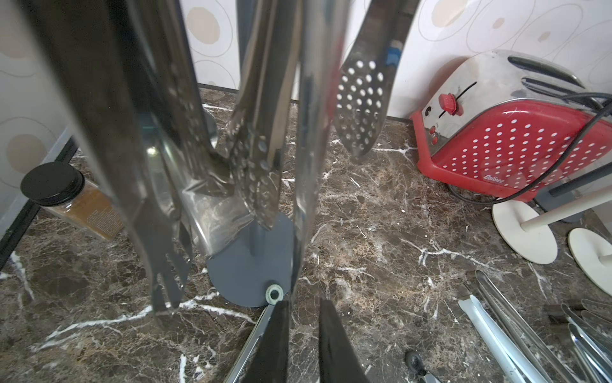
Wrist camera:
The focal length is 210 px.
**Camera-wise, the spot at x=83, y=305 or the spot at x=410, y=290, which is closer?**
The spot at x=83, y=305.

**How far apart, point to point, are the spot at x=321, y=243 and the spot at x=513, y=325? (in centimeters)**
33.4 centimeters.

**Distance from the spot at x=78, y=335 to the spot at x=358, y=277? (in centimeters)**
35.2 centimeters.

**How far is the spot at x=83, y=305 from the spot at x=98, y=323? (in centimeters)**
2.9 centimeters.

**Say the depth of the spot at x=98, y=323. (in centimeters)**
24.7 centimeters.

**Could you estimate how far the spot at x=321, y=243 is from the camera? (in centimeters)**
34.7 centimeters.

